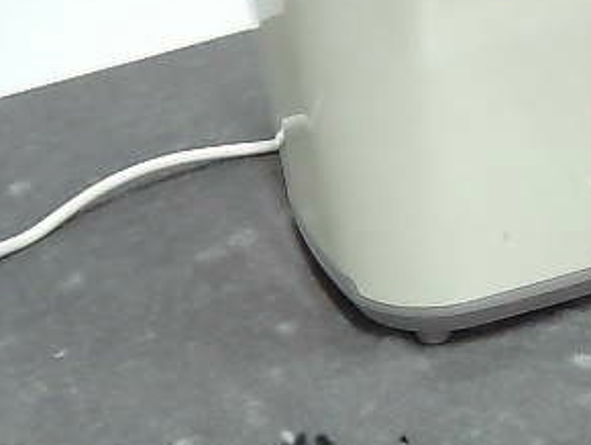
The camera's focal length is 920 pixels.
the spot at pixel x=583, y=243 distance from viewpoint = 329 mm
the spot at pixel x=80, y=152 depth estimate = 605 mm
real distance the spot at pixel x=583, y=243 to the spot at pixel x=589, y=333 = 35 mm
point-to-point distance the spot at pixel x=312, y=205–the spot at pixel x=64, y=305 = 139 mm
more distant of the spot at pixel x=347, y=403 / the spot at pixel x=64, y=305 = The spot at pixel x=64, y=305
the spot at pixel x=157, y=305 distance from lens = 418 mm
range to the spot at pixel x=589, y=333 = 338 mm
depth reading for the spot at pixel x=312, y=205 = 373 mm
